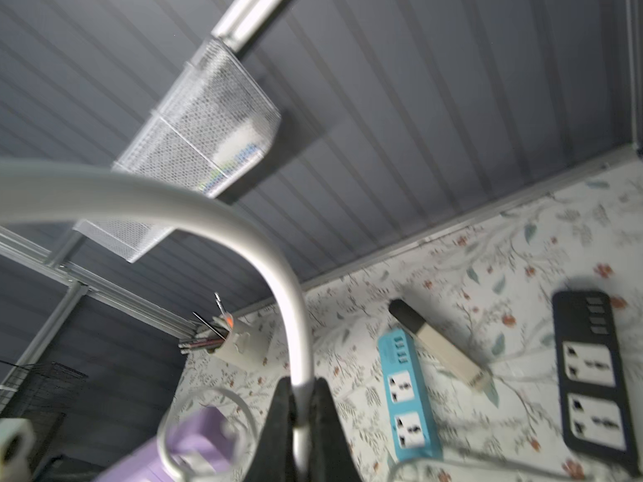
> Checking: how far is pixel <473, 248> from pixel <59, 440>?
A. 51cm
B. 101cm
B. 101cm
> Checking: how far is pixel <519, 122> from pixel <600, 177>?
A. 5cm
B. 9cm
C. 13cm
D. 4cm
C. 13cm
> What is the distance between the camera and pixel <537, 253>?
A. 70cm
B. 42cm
B. 42cm
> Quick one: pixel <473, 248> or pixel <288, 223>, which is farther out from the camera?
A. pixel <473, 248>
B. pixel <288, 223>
B. pixel <288, 223>
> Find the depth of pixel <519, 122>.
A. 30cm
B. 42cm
B. 42cm
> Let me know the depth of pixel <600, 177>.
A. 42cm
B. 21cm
A. 42cm
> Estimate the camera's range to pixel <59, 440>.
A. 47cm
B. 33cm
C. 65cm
C. 65cm
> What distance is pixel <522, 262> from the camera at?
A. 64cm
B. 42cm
B. 42cm
